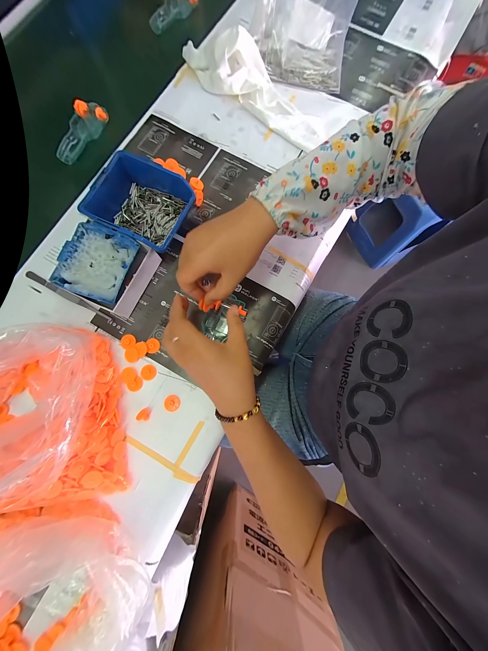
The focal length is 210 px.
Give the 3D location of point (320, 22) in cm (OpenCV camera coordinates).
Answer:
(14.5, -57.7, 39.8)

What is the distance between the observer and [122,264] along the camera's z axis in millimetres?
322

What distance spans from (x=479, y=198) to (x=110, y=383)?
1.492 ft

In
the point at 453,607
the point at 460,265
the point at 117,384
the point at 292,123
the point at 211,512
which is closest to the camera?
the point at 453,607

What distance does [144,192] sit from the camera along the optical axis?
13.27 inches

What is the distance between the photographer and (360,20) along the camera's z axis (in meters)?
0.433

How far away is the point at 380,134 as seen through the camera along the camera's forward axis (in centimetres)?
22.2

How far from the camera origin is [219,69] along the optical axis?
370mm

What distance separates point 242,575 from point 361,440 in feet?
2.201

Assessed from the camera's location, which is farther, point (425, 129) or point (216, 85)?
point (216, 85)

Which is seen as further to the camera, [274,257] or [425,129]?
[274,257]

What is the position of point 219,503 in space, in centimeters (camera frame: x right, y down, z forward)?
(-9.3, 67.5, 79.2)

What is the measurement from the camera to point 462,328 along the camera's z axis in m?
0.145

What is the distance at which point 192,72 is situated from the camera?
0.404 meters

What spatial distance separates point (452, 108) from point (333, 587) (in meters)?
0.448

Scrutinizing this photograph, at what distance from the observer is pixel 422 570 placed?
131 millimetres

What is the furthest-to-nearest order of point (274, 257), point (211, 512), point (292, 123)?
point (211, 512) → point (292, 123) → point (274, 257)

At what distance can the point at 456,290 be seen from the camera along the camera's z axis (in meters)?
0.155

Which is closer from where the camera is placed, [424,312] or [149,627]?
[424,312]

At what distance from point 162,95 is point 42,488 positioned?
635 millimetres

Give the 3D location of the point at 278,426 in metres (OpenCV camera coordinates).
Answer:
(0.071, 0.207, 0.429)

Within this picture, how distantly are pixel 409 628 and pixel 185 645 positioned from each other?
55.0cm

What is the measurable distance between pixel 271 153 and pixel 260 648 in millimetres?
966
